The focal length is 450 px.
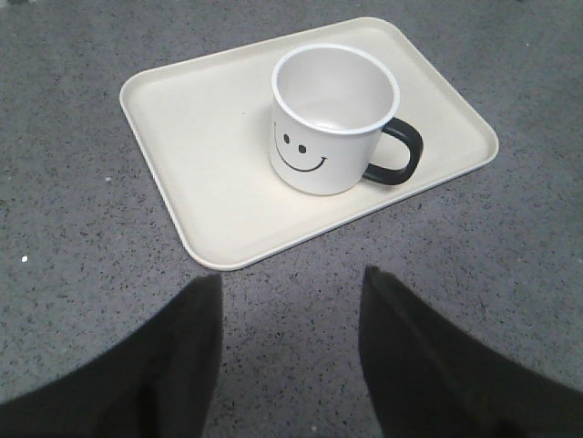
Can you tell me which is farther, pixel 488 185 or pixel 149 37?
pixel 149 37

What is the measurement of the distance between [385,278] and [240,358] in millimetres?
217

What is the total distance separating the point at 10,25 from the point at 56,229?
0.255 m

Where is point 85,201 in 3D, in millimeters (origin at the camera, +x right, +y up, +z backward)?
(-163, -2, -353)

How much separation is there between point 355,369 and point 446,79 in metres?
0.323

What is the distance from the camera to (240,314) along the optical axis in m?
0.316

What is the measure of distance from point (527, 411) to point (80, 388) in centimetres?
6.4

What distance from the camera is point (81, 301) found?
310mm

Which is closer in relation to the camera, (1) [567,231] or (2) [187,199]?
(2) [187,199]

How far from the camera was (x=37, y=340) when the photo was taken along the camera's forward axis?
293mm

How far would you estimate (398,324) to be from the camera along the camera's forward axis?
0.304ft

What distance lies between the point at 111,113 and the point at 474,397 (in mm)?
402

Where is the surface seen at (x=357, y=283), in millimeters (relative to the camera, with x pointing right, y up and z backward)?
(49, -64, -339)

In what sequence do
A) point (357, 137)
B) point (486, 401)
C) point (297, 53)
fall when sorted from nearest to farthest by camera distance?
point (486, 401)
point (357, 137)
point (297, 53)

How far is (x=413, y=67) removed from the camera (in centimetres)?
48.0

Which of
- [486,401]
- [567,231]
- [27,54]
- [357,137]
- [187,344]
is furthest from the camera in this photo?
[27,54]

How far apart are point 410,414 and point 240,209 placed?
28.5cm

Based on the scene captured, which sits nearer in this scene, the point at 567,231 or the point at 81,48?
the point at 567,231

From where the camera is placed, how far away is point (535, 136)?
0.446 metres

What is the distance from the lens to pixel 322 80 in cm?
36.3

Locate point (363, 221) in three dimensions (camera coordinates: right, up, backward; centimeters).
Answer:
(5.8, -1.9, -36.9)

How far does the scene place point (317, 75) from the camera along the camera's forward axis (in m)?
0.358

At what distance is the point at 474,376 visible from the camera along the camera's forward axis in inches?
2.78
